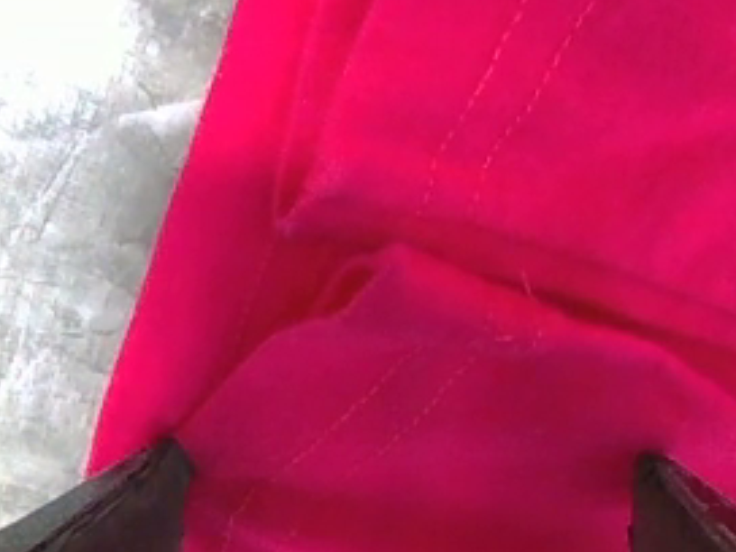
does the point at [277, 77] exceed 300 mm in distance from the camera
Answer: no
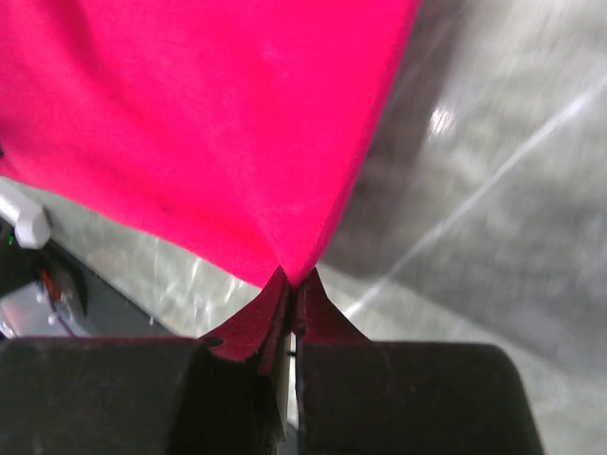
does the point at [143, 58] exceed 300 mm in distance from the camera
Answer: no
